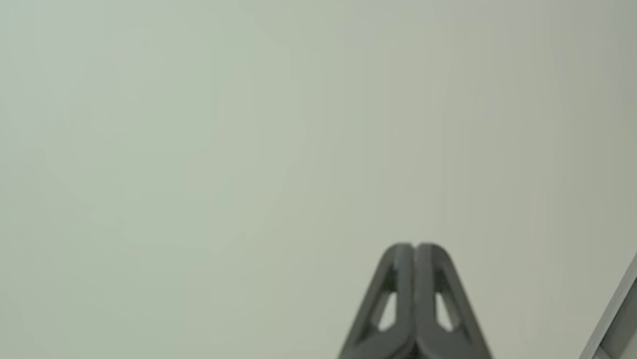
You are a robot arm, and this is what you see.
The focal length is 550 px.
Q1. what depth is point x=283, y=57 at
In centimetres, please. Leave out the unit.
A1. 71.9

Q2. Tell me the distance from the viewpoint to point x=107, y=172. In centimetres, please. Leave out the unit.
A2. 81.9

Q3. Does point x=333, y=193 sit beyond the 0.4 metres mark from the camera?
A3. Yes.

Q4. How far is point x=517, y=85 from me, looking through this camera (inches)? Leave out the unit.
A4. 27.0

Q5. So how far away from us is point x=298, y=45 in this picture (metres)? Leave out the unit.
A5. 0.710

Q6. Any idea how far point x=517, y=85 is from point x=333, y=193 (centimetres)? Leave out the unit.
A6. 29.3

